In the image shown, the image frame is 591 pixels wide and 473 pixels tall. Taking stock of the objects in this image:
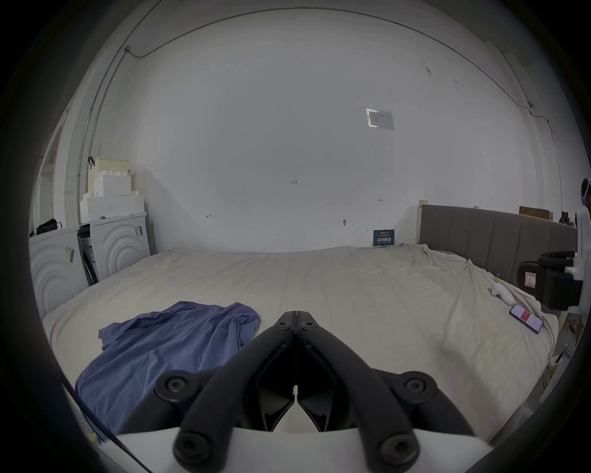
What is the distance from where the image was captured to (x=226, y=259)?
98.1cm

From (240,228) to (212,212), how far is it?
246mm

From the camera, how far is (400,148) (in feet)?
3.44

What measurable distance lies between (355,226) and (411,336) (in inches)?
36.08

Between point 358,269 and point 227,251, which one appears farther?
point 227,251

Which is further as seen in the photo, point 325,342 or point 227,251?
point 227,251

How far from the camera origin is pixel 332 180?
111.8 cm

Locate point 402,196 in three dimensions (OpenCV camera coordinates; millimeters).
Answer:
(784, -301, 1118)

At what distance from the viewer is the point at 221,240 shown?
1.21m

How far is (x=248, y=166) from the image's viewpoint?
111.2 centimetres

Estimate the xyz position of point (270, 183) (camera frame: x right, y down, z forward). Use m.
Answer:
(-0.171, -0.365, 1.131)

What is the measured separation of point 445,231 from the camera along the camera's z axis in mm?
777

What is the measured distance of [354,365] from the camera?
56mm

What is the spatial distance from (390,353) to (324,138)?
1210 millimetres

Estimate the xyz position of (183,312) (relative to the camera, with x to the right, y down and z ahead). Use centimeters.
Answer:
(-34.5, 23.0, 43.1)

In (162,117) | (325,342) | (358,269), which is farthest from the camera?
(162,117)

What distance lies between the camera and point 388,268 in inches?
28.59

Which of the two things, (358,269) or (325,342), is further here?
(358,269)

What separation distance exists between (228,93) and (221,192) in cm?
81.8

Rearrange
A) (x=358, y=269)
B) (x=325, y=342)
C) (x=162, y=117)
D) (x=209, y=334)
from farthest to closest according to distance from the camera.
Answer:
(x=162, y=117)
(x=358, y=269)
(x=209, y=334)
(x=325, y=342)

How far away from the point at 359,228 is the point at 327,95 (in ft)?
3.30

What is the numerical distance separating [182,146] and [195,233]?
28.14 inches

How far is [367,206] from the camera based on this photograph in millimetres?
1144
